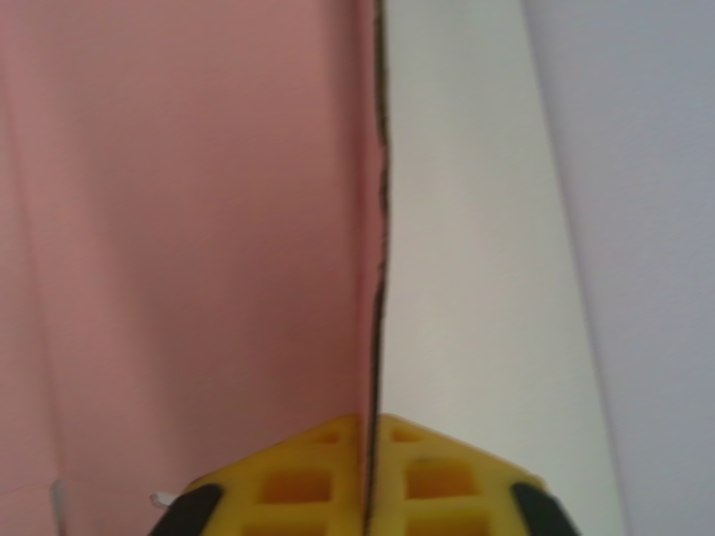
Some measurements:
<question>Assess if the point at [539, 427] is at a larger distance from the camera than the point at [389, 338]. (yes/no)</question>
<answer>Yes.</answer>
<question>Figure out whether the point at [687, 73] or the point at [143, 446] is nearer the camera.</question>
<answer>The point at [143, 446].</answer>
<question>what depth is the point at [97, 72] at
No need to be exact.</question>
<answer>15cm.</answer>
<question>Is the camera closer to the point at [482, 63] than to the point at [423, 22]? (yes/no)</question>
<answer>No.</answer>
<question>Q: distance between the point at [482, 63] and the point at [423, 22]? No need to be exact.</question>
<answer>8cm.</answer>
